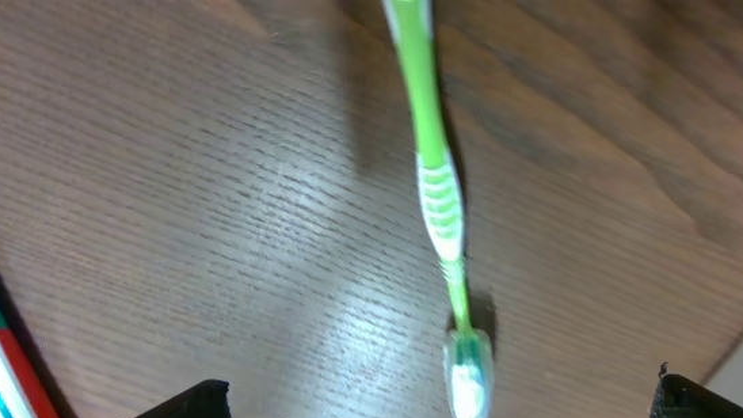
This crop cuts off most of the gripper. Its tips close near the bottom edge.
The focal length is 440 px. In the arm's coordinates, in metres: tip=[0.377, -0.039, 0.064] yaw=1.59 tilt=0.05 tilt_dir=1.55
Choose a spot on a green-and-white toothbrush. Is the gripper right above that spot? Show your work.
Green-and-white toothbrush: pixel (416, 42)
Going straight down, the gripper lands at: (421, 244)
Offset right in the picture ≈ -0.001 m
Offset up in the picture ≈ 0.069 m
Picture right, in the arm's axes = (cos(yaw), sin(yaw)) = (cos(1.59), sin(1.59)) = (-0.019, 1.000)
Picture up, in the arm's axes = (-sin(yaw), cos(yaw)) = (-1.000, -0.019)
Move = offset right * picture right + offset up * picture up = -0.001 * (-0.019, 1.000) + 0.069 * (-1.000, -0.019) = (-0.069, -0.002) m
Goal = tip + move = (0.377, -0.039) + (-0.069, -0.002) = (0.308, -0.041) m
Length of the move = sqrt((-0.069)^2 + (-0.002)^2) = 0.069 m
Lined up (within 0.02 m)? 0.069 >= 0.02, so no
